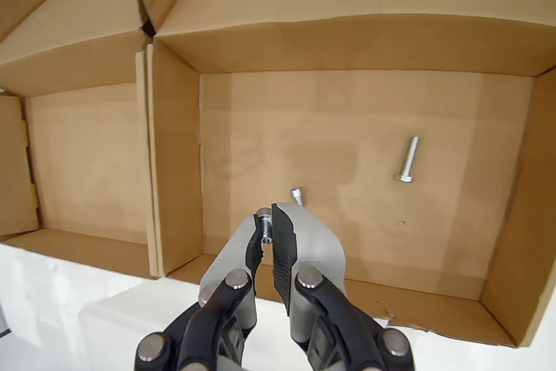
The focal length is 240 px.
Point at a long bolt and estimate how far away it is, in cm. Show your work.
Position in the image: (405, 169)
Edge pixels: (402, 181), (412, 136)
Size in pixels = √((412 − 402)² + (181 − 136)²) = 46 px
True size ≈ 4.1 cm
Distance = focal length × true size ÷ size in pixels = 240 × 4.1 ÷ 46 = 21.4 cm
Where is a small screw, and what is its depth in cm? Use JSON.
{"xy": [266, 217], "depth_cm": 13.0}
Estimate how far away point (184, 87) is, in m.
0.23
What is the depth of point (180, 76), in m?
0.23
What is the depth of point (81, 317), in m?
0.41
